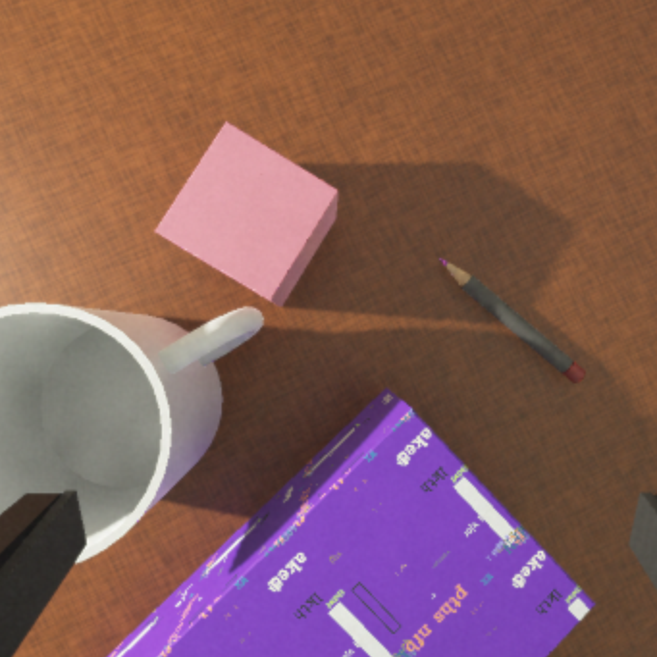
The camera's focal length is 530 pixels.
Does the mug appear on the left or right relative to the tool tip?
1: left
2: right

1: left

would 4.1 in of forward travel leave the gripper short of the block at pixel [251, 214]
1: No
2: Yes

2: Yes

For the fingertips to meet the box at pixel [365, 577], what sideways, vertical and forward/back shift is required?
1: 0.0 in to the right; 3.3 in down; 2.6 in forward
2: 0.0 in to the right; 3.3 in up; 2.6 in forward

1: 0.0 in to the right; 3.3 in down; 2.6 in forward

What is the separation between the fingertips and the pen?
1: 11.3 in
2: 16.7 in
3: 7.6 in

3: 7.6 in

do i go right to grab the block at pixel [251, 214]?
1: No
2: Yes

1: No

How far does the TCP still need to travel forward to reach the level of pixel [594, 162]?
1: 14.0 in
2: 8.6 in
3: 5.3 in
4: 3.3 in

2: 8.6 in

